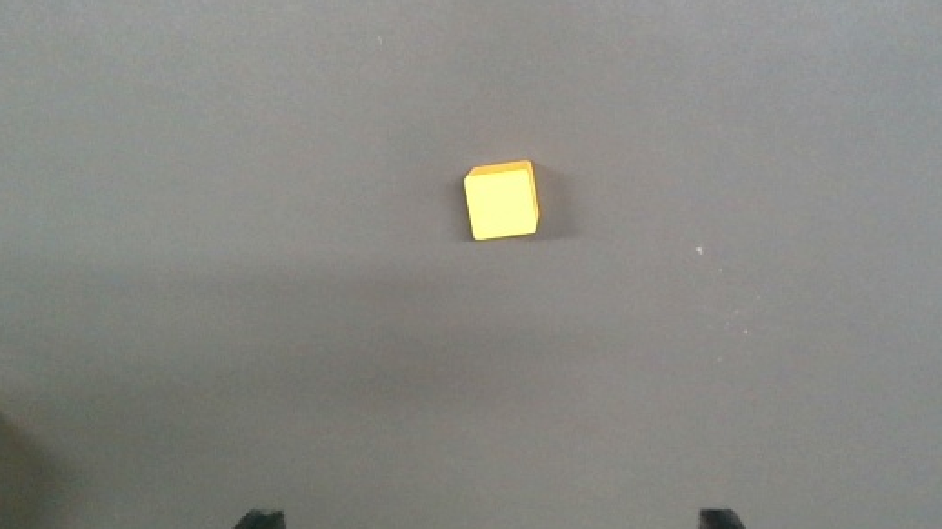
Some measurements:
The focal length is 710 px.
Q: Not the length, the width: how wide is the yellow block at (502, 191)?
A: About 2.1 in
